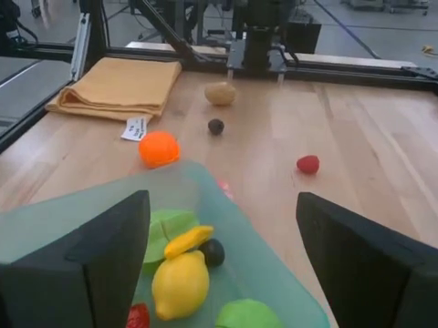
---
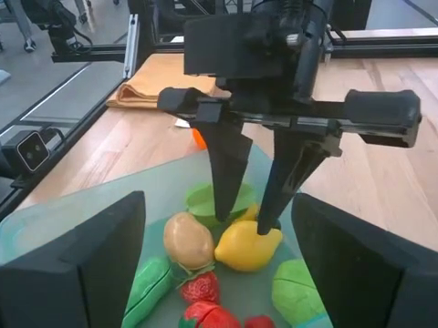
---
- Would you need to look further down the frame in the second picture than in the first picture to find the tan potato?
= yes
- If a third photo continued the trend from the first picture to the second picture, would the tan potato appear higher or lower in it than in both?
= lower
